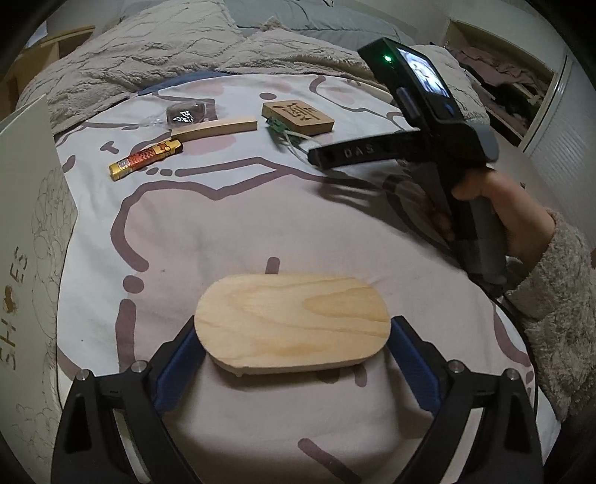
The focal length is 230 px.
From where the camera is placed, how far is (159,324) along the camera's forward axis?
10.4 cm

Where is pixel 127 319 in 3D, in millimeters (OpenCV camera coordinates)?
(-94, 36, 100)

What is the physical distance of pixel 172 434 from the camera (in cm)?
7.3

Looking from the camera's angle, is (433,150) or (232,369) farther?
(433,150)

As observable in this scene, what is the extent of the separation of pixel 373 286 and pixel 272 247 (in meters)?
0.067

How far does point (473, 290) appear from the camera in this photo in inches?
5.74

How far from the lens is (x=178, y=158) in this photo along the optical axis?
0.608 ft

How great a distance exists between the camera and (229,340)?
0.286ft

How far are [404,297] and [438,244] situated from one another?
2.76 inches

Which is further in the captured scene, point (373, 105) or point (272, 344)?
point (373, 105)

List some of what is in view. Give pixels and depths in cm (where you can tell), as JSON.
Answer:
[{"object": "oval wooden board", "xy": [294, 320], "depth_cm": 9.7}, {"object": "white shoebox", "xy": [30, 223]}]

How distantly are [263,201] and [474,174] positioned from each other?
0.148 m

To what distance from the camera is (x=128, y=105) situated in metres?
0.234

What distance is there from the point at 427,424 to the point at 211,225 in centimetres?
18.6

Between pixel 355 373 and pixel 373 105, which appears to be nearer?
pixel 355 373

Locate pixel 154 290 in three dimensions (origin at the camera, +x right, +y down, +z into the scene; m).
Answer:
(-0.081, 0.020, 0.114)

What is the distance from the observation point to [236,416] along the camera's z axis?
8.6cm

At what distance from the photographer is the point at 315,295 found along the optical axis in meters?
0.106
